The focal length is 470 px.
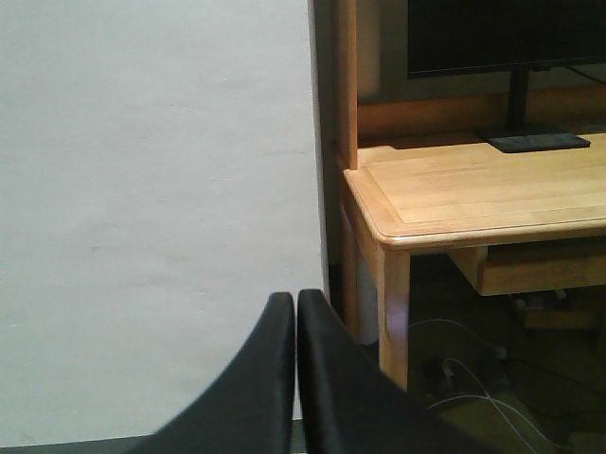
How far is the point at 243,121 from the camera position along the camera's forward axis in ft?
2.773

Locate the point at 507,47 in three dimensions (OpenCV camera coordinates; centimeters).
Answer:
(40.5, -30.0, 89.6)

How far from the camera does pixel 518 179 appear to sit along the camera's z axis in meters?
0.781

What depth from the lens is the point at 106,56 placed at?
2.600 ft

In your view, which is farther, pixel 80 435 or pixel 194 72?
pixel 80 435

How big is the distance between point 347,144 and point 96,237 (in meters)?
0.520

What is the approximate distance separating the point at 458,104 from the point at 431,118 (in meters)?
0.068

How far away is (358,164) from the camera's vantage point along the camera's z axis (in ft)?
3.035

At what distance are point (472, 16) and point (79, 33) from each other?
69.2 cm

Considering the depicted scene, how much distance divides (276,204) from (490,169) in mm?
393

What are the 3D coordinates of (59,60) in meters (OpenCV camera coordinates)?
(-0.393, -0.245, 0.790)

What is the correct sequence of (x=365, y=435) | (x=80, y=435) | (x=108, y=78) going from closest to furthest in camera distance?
(x=365, y=435), (x=108, y=78), (x=80, y=435)

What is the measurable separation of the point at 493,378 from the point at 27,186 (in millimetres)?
1273

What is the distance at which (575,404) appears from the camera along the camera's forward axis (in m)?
1.238

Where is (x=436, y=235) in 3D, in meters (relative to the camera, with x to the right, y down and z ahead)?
(0.191, 0.040, 0.627)

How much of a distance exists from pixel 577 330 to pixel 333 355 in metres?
1.706

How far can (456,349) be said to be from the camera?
146.0 centimetres

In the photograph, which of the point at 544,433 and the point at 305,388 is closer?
the point at 305,388

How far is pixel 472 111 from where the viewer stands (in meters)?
1.079

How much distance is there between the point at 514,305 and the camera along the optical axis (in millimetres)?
1553

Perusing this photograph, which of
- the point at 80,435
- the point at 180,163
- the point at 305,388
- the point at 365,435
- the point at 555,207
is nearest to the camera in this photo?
the point at 365,435

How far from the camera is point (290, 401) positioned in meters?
0.075

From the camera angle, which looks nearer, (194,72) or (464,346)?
(194,72)
